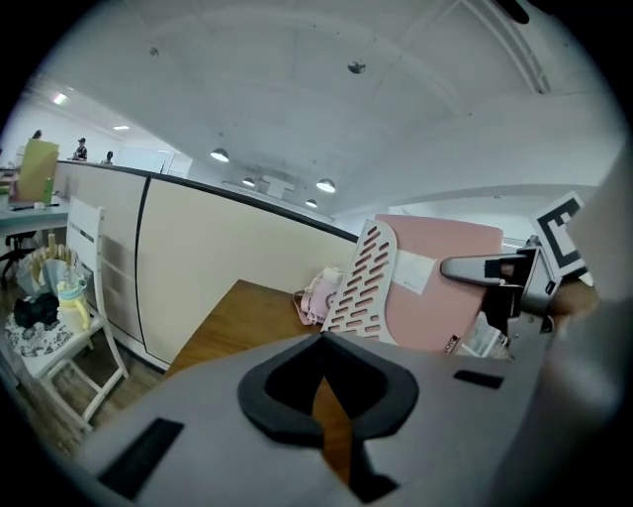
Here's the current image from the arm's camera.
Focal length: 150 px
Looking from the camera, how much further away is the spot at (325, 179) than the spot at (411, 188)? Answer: approx. 4.1 feet
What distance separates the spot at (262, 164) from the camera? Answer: approx. 16.5 feet
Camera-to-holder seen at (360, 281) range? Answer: approx. 0.9 feet
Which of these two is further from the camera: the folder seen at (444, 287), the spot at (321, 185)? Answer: the spot at (321, 185)
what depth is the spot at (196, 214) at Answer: approx. 1.3 feet
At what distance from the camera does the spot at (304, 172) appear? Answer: approx. 16.4 feet
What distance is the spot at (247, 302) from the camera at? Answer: approx. 1.2 feet
